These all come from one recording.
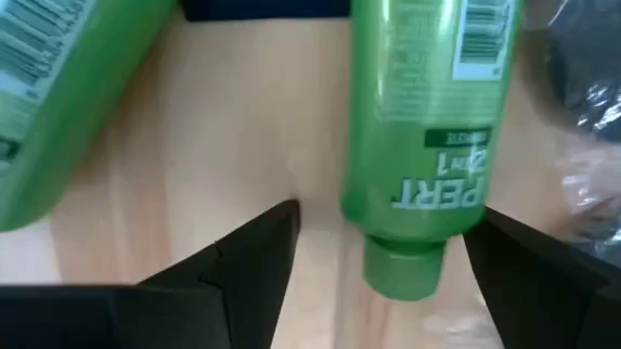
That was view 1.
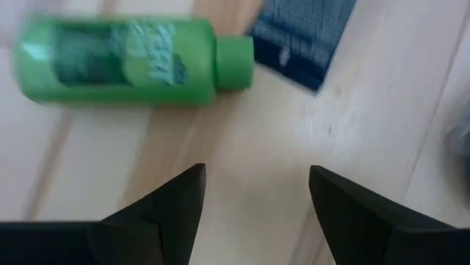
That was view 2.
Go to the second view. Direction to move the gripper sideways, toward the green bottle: left.
